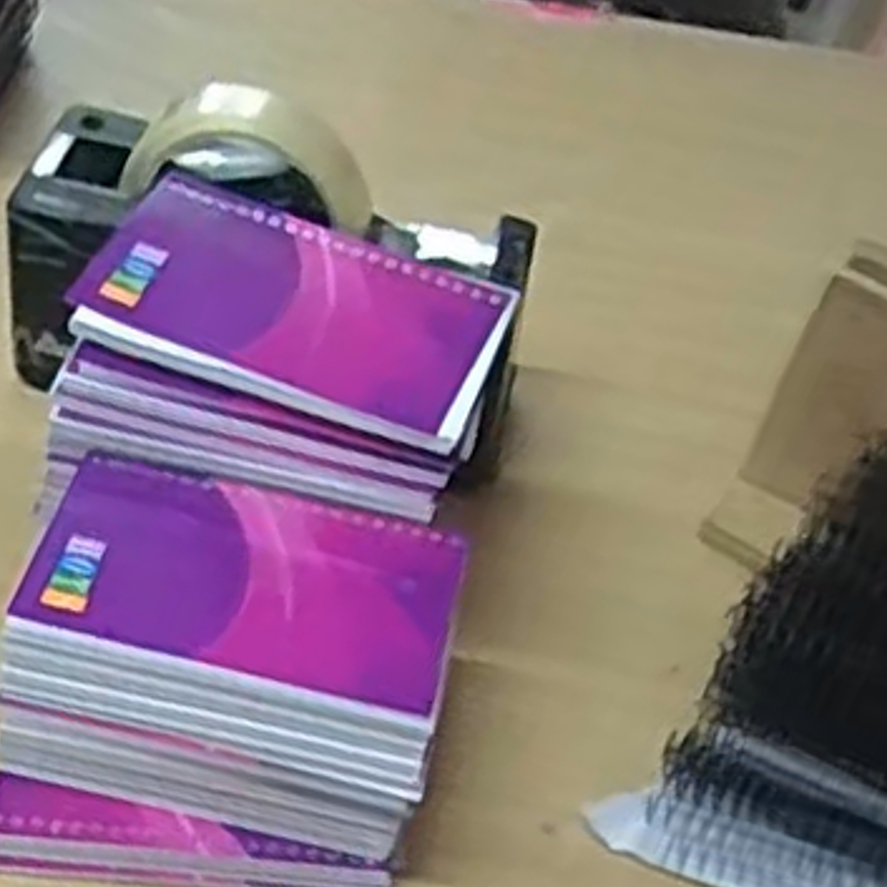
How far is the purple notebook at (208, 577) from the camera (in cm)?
46.7
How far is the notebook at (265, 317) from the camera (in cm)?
50.2
